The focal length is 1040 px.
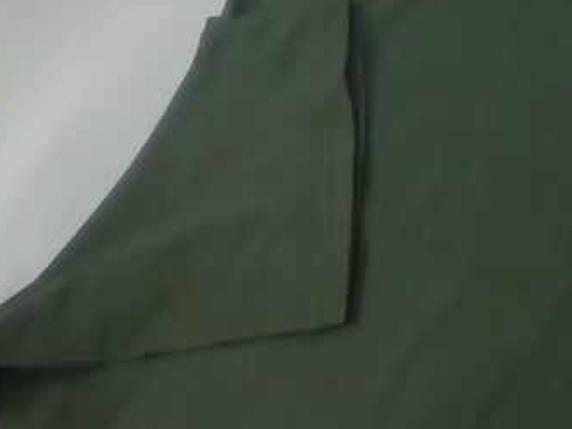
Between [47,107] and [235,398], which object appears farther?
[47,107]

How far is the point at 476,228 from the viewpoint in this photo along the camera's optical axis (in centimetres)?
40.6

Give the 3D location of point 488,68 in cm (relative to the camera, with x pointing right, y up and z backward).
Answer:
(8.6, 6.2, -45.0)

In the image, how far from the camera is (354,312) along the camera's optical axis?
419mm

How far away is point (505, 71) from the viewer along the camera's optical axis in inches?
17.42

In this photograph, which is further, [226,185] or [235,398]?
[226,185]

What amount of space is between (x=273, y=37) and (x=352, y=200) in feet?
0.429

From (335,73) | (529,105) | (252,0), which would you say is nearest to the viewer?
(529,105)

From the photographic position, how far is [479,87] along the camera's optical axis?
44.7 centimetres

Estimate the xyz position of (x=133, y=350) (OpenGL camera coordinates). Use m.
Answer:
(-0.071, -0.063, -0.480)

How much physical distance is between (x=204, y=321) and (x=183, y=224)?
61 mm

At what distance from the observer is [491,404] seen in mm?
361

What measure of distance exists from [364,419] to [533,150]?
4.88 inches

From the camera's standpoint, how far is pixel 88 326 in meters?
0.500

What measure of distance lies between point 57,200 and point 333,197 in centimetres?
21.1

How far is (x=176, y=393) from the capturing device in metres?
0.451

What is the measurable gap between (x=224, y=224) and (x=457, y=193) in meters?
0.119

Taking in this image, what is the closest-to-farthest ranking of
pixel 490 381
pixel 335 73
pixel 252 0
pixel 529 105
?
1. pixel 490 381
2. pixel 529 105
3. pixel 335 73
4. pixel 252 0

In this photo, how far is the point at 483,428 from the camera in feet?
1.175

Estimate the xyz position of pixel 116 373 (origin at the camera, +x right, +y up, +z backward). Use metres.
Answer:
(-0.079, -0.074, -0.482)

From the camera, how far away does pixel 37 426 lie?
0.493 metres

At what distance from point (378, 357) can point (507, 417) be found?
0.062 metres

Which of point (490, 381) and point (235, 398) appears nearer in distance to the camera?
point (490, 381)
